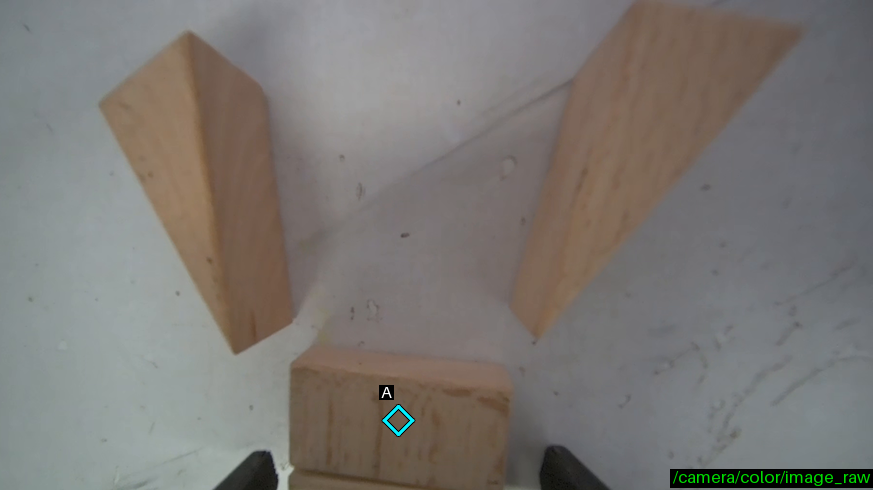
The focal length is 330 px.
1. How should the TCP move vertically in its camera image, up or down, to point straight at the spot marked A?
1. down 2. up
2
